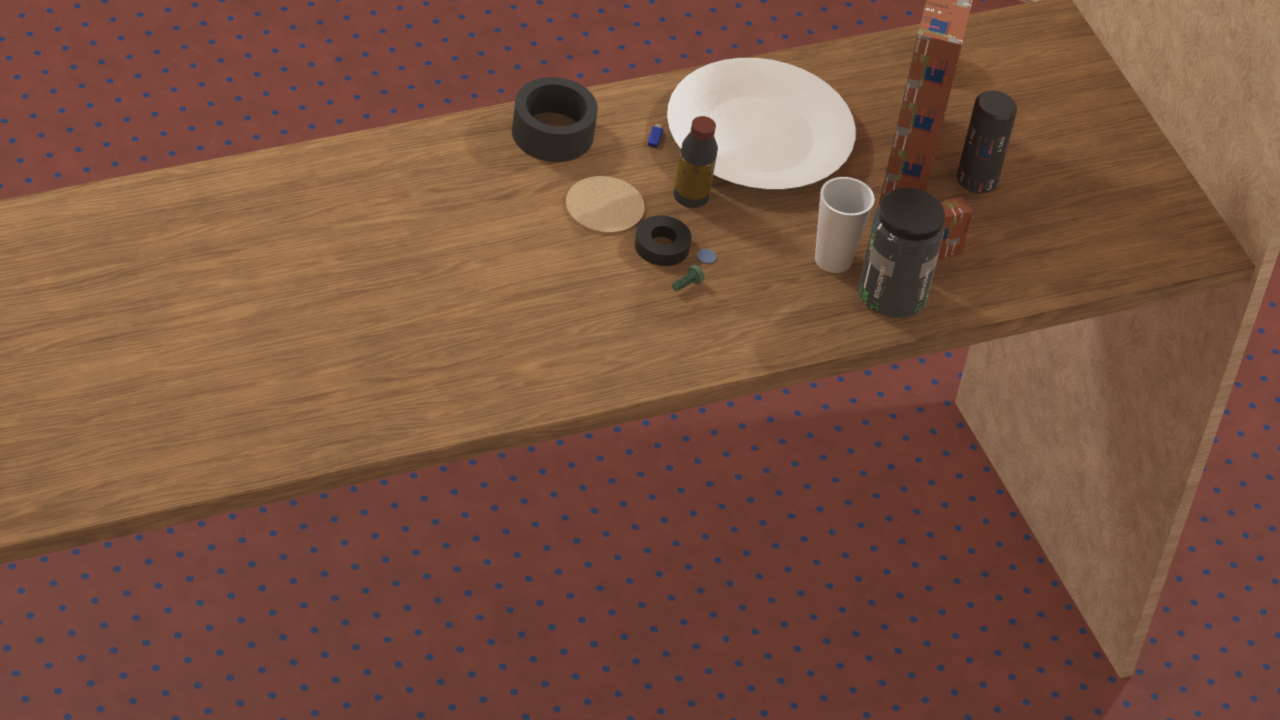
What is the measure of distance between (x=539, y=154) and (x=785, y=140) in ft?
1.042

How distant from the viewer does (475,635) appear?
5064mm

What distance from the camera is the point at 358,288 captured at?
4.351m

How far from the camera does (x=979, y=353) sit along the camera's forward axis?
17.579 ft

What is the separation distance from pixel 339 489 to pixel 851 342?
3.592ft

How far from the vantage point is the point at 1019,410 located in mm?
5272

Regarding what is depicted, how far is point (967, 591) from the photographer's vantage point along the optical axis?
17.134 ft

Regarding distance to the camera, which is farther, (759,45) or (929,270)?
(759,45)

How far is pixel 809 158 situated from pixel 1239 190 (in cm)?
53.6

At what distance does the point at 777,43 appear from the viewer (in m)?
5.976

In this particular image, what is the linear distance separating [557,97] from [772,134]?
276 millimetres

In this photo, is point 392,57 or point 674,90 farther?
point 392,57

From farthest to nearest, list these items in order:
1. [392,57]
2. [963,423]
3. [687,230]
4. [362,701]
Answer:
1. [392,57]
2. [963,423]
3. [362,701]
4. [687,230]

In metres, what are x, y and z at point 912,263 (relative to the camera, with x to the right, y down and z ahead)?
(0.324, -0.115, 4.346)

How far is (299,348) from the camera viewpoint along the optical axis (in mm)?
4274

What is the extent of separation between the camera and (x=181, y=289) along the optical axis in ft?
14.160

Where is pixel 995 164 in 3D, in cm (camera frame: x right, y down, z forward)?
(44.2, -24.3, 454.9)
